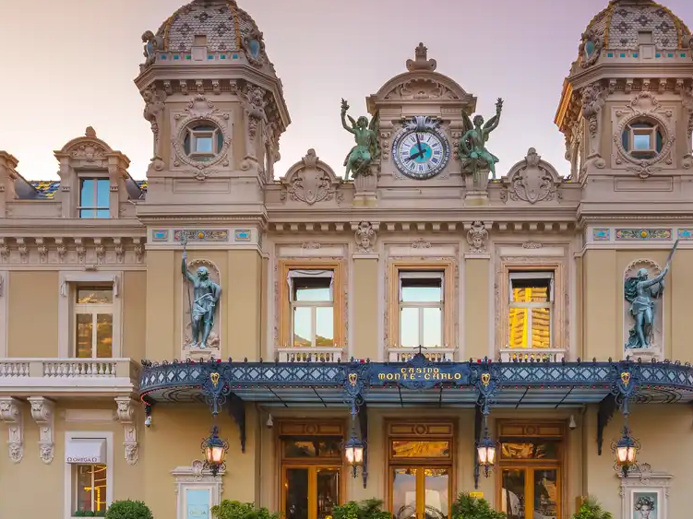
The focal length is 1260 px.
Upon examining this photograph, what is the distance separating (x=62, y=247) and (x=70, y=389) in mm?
4047

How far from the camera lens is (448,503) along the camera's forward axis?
33343mm

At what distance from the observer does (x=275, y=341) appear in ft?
111

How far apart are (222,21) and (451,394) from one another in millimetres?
11776

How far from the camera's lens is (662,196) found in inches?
1285

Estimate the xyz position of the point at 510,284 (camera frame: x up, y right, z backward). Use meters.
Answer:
(-0.67, 4.44, -33.73)

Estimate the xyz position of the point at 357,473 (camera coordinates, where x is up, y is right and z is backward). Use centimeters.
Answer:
(-566, 31, -3336)

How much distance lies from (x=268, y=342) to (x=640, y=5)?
13510 millimetres

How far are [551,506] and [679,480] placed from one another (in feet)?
11.4

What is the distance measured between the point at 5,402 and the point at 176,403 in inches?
182

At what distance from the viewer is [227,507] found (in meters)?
31.4

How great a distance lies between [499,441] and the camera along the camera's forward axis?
33.4m

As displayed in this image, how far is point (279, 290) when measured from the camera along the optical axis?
112 ft

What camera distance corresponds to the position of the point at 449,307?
110ft

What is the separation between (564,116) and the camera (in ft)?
123

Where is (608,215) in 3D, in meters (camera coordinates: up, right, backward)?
(1.15, 6.81, -32.38)

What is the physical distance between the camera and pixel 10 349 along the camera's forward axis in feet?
116

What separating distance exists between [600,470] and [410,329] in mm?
6269
